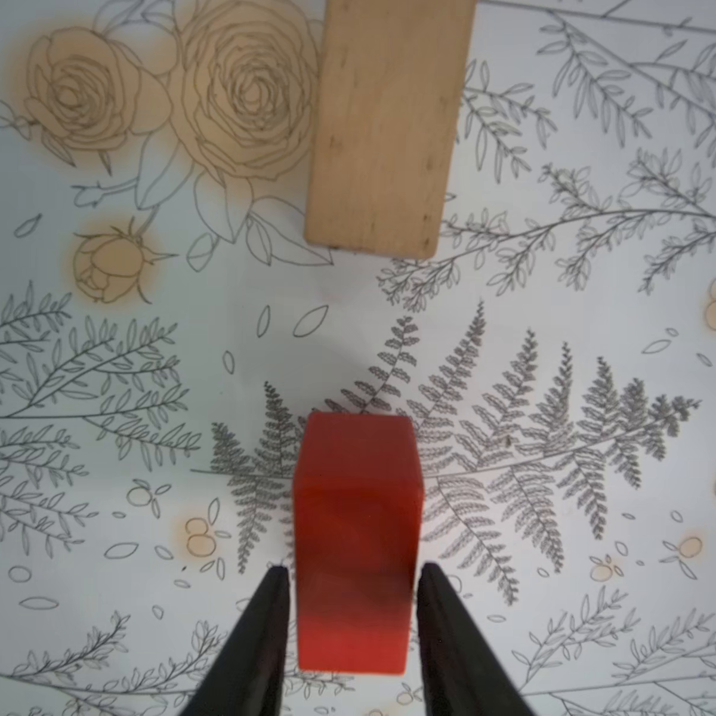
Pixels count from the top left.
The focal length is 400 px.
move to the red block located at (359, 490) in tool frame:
0.2cm right, then 2.6cm up, then 0.2cm forward
